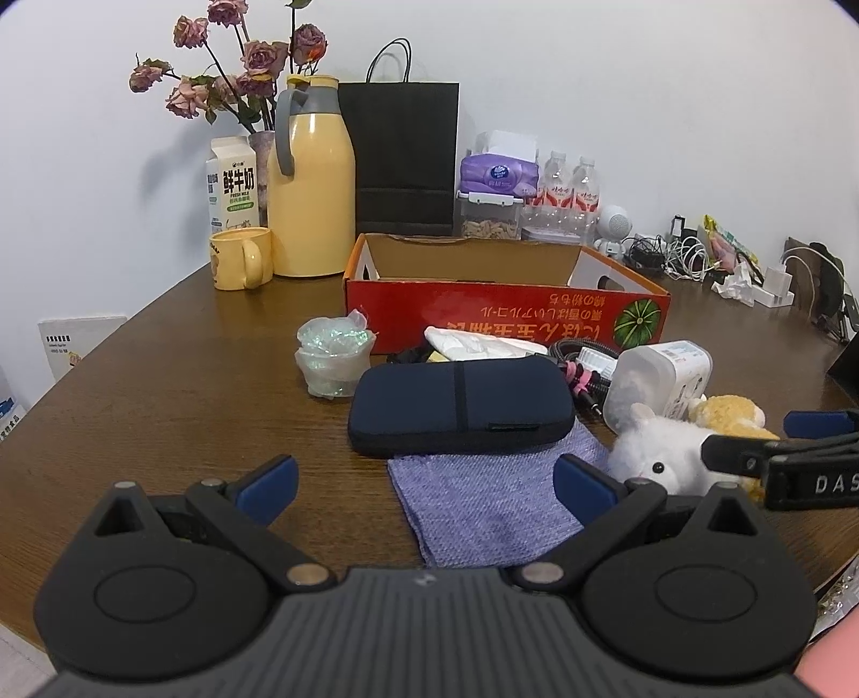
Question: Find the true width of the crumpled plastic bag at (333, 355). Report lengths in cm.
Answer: The crumpled plastic bag at (333, 355): about 5.5cm.

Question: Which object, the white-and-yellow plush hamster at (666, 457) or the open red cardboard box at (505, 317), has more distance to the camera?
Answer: Looks like the open red cardboard box.

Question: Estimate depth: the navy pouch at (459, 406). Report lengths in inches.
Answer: I'd say 9.5in.

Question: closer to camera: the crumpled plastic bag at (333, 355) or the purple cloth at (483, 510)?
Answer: It looks like the purple cloth is nearer.

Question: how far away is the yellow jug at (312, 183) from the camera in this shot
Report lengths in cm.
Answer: Around 51.8cm.

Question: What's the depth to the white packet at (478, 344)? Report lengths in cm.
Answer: Around 31.2cm.

